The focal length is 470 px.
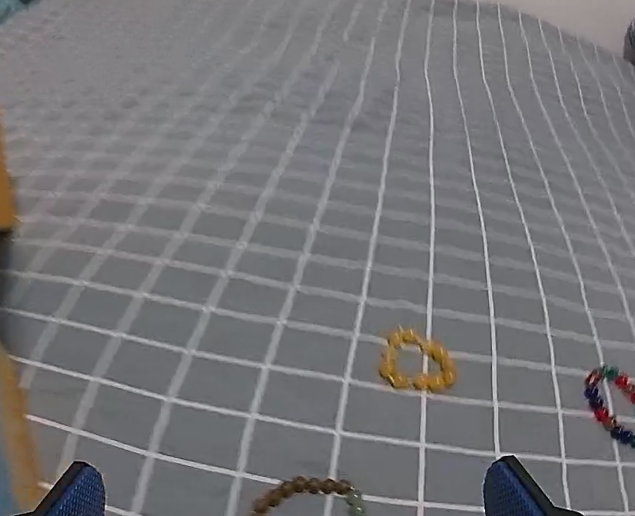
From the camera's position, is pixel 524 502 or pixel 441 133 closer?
pixel 524 502

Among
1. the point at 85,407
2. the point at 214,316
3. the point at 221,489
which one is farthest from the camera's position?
the point at 214,316

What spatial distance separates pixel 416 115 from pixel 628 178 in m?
0.328

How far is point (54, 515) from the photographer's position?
73 mm

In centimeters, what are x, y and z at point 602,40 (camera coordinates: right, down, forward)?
(68.4, -55.8, 91.1)

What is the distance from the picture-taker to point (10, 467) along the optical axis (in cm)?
17.2

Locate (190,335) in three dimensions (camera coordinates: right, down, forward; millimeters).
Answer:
(-82, 49, 295)

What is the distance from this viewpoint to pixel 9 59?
2.240 ft

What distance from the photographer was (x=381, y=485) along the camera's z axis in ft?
0.760

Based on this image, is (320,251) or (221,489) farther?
(320,251)

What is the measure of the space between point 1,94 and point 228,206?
1.637 feet

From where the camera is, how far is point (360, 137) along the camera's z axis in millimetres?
530

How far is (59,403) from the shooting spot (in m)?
0.244

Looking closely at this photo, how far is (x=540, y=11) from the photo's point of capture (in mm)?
911

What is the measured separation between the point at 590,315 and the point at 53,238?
45.9 centimetres

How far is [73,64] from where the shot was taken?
0.656 meters

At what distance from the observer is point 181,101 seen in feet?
1.857

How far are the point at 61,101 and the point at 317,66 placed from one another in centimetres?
37.1

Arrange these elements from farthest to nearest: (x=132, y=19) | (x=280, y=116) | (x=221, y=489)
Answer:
(x=132, y=19)
(x=280, y=116)
(x=221, y=489)

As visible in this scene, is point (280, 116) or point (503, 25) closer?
point (280, 116)

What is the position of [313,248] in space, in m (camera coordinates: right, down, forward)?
(-0.003, -0.007, 0.373)

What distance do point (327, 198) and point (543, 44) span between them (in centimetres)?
73.5

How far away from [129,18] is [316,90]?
1.531 feet
